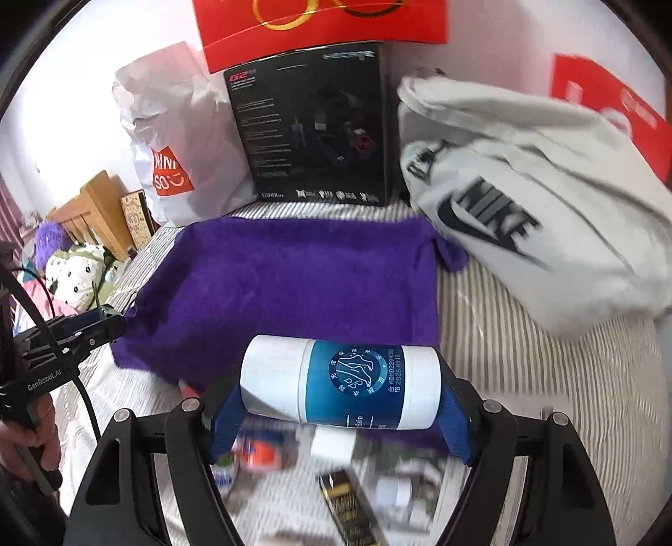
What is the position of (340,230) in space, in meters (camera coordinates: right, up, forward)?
(-0.001, 0.063, 0.288)

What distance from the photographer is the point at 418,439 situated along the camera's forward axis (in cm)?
14.7

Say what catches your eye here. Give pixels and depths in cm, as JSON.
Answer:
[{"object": "dark gold box", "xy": [348, 504], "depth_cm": 13.3}, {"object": "orange-capped bottle", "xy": [256, 455], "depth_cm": 15.4}, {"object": "white block", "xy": [333, 445], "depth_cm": 15.1}]

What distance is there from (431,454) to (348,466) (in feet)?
0.209

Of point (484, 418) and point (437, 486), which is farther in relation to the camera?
point (437, 486)

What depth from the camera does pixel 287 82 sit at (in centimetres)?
24.0

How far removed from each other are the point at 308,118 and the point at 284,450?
35.9 cm

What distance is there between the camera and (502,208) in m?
0.200

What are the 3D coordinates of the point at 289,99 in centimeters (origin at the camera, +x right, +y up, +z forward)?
(-6.6, 23.5, 25.9)

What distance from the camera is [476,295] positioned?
24.6 cm

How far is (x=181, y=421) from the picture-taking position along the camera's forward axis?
0.058 m

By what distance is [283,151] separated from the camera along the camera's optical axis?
0.325 metres

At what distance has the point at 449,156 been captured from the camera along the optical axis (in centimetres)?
24.8

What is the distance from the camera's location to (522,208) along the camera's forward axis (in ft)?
0.596

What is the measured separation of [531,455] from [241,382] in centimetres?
10.7

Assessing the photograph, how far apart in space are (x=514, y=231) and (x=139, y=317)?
1.349 ft

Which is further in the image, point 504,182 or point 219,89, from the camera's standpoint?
point 219,89
